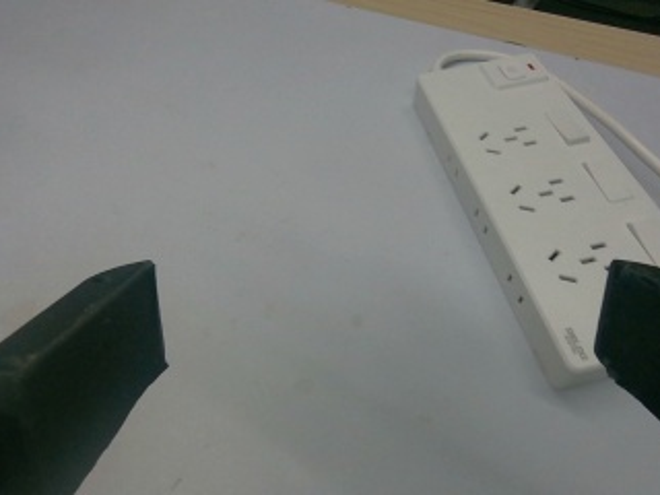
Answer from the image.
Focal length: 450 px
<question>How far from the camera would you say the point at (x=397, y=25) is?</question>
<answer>The distance between the lens and the point at (x=397, y=25) is 38.6 cm.</answer>
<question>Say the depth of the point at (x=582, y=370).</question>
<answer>The range from the camera to the point at (x=582, y=370) is 18.8 cm.</answer>
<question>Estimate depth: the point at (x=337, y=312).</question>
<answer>From the lens, the point at (x=337, y=312) is about 23.7 cm away.</answer>
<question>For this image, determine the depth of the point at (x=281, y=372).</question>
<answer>The z-distance from the camera to the point at (x=281, y=372) is 22.1 cm.</answer>
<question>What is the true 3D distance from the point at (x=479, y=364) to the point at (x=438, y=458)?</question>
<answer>The direct distance between the point at (x=479, y=364) and the point at (x=438, y=458) works out to 4.9 cm.</answer>
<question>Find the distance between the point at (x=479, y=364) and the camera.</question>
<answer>The photo places the point at (x=479, y=364) at a depth of 21.6 cm.</answer>
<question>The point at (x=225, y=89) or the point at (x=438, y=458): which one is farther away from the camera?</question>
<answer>Depth comparison of the point at (x=225, y=89) and the point at (x=438, y=458): the farther is the point at (x=225, y=89).</answer>
